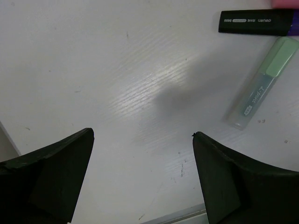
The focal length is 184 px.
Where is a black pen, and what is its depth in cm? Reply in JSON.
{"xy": [257, 22], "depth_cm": 20.2}
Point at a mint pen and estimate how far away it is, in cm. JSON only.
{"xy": [264, 84], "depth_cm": 22.2}
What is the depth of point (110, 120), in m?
0.282
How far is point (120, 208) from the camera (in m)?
0.315
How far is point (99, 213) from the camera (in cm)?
32.9
